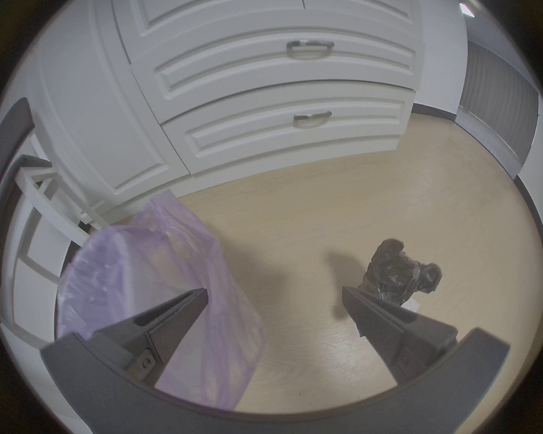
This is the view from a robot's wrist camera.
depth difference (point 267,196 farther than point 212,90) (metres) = 0.174
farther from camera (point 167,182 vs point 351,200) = point 167,182
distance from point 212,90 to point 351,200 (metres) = 0.447
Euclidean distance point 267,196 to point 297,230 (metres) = 0.144
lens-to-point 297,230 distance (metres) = 0.348
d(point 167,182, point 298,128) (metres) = 0.458
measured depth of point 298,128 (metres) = 0.374
